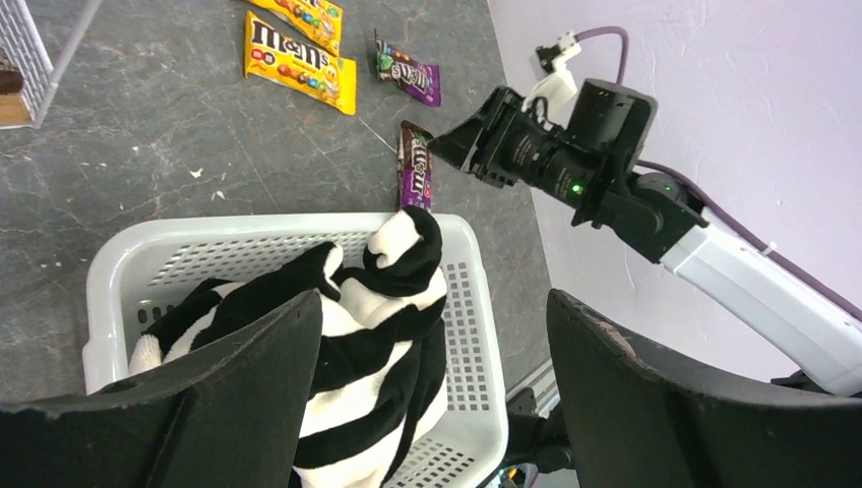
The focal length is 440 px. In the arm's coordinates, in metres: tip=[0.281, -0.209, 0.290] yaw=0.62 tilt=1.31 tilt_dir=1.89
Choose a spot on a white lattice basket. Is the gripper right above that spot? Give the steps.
White lattice basket: pixel (163, 254)
Where the gripper would land: (157, 344)
Gap right in the picture ~ -0.031 m
Gap up in the picture ~ 0.046 m
Picture right, in the arm's axes = (cos(yaw), sin(yaw)) = (cos(0.62), sin(0.62)) = (0.814, 0.581)
Picture up, in the arm's axes = (-sin(yaw), cos(yaw)) = (-0.581, 0.814)
Move = gap right * picture right + gap up * picture up = -0.031 * (0.814, 0.581) + 0.046 * (-0.581, 0.814) = (-0.052, 0.019) m
Goal = tip + move = (0.281, -0.209) + (-0.052, 0.019) = (0.229, -0.190) m
Distance to move = sqrt((-0.052)**2 + 0.019**2) = 0.055 m
Lined up (within 0.02 m)? 0.055 >= 0.02, so no
